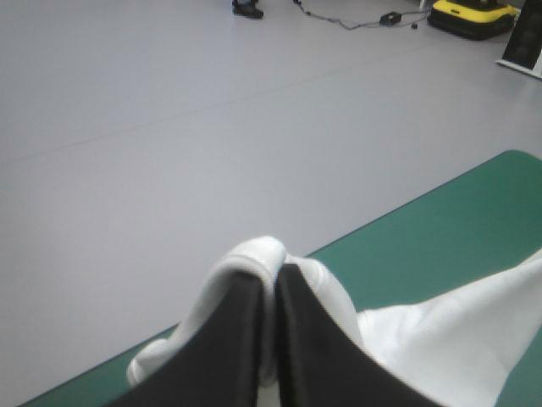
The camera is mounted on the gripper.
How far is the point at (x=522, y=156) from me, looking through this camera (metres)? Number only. 0.635
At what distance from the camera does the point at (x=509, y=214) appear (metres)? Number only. 0.526
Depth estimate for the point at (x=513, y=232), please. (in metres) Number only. 0.501
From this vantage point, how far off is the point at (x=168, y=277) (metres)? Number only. 0.419
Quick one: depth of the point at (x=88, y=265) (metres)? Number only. 0.426
